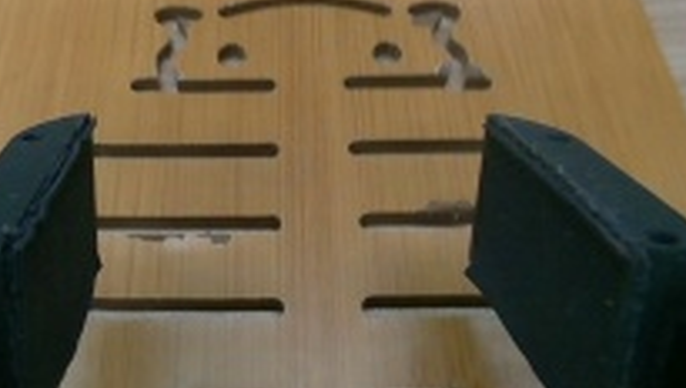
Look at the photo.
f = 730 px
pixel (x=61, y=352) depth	7.7 cm.
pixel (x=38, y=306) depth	6.9 cm.
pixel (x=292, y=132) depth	14.0 cm.
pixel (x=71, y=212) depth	7.9 cm.
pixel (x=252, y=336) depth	12.0 cm.
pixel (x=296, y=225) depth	13.1 cm.
